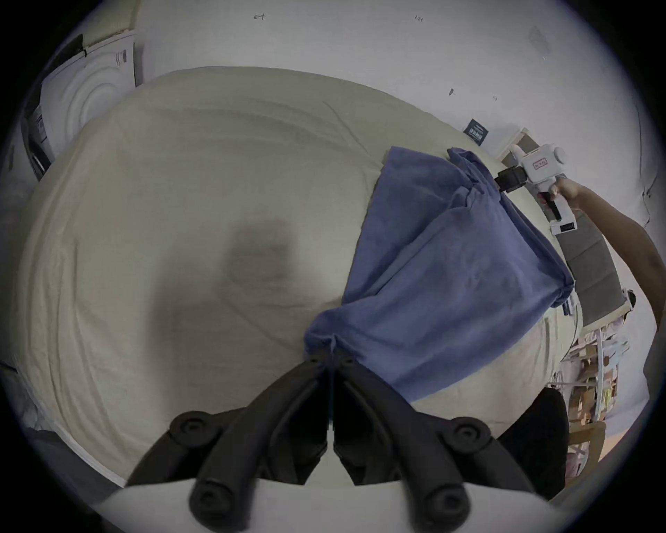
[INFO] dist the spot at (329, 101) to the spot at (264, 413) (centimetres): 51
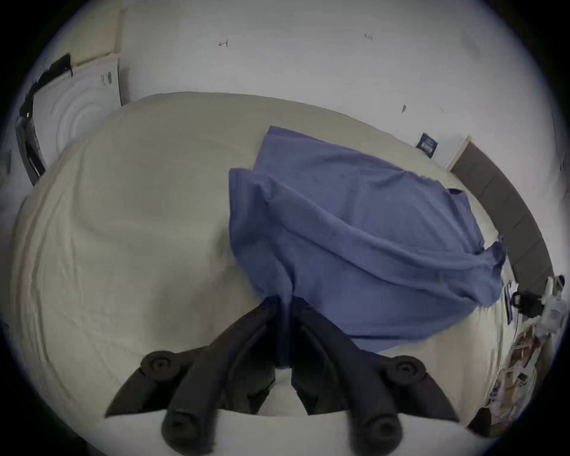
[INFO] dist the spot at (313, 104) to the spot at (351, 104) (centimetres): 19
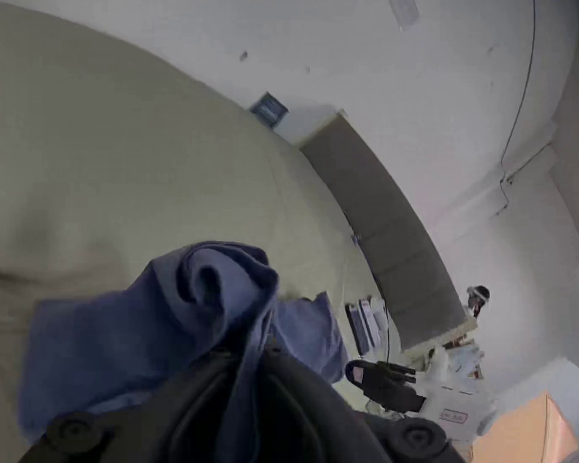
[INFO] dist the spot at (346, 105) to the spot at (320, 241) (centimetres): 96
